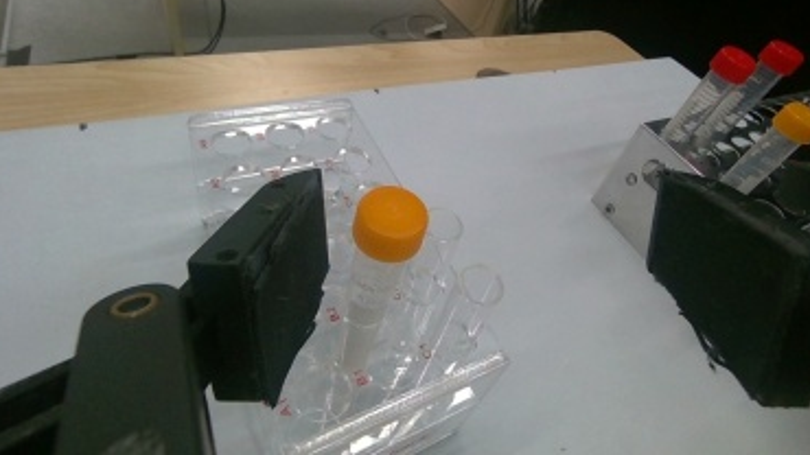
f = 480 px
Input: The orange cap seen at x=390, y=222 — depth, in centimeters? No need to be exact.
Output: Roughly 13 centimeters.
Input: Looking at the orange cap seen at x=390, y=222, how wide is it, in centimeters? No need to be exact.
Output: Around 2 centimeters, I'd say.
